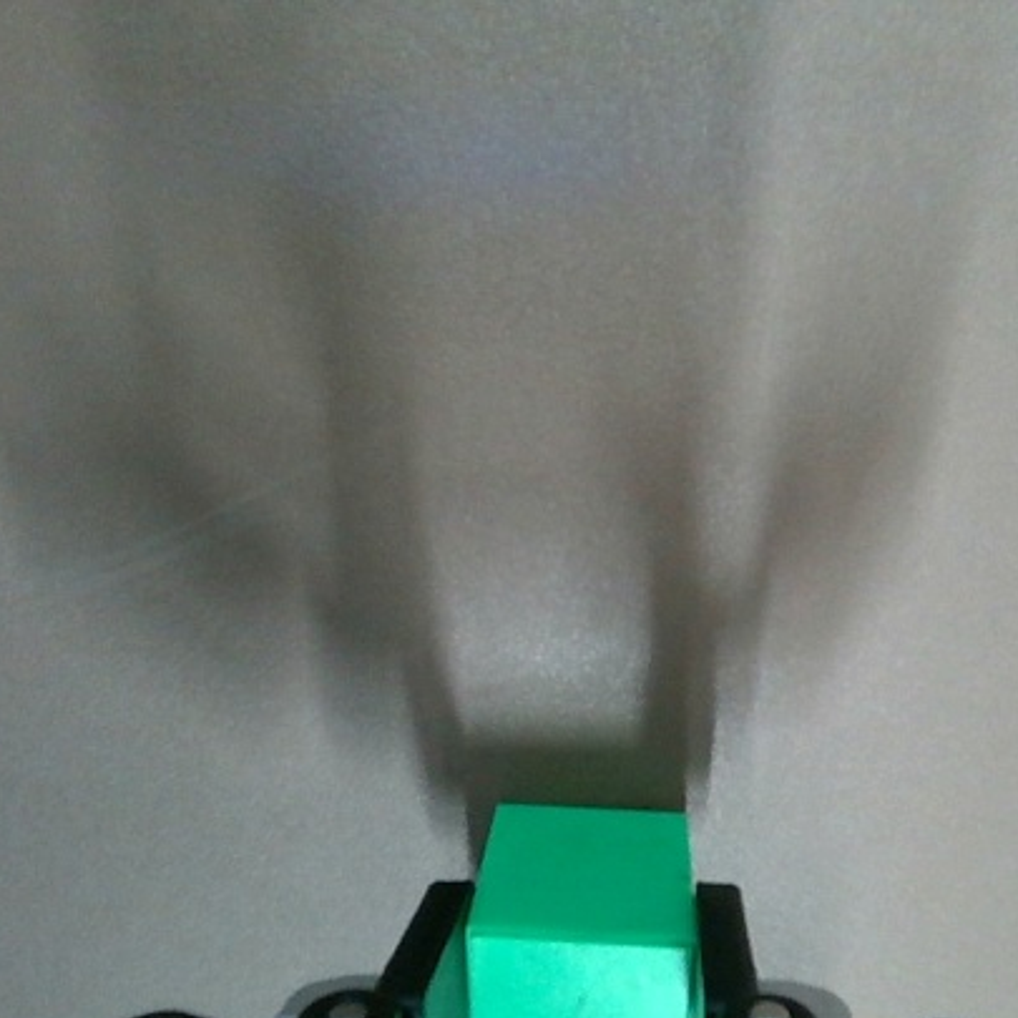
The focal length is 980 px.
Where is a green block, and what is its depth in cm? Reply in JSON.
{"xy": [581, 923], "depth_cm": 14.3}
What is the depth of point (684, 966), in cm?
14.0
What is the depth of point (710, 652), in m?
0.166
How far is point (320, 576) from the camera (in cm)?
15.7
